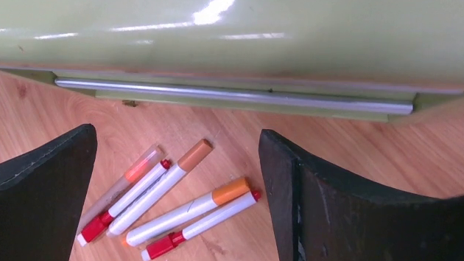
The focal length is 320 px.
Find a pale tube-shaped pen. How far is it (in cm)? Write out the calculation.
Pixel: (199, 151)
Endpoints: (108, 235), (209, 142)
Apparent size = sqrt((209 - 108)^2 + (235 - 142)^2) = 137 px
Actual size ≈ 12.4 cm
Distance from the camera = focal length * actual size / apparent size = 320 * 12.4 / 137 = 29.0 cm
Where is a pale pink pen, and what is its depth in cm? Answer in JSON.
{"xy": [154, 155], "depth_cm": 28.4}
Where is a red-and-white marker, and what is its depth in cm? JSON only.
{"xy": [160, 247], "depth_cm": 26.1}
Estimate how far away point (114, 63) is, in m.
0.119
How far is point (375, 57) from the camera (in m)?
0.086
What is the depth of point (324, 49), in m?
0.089
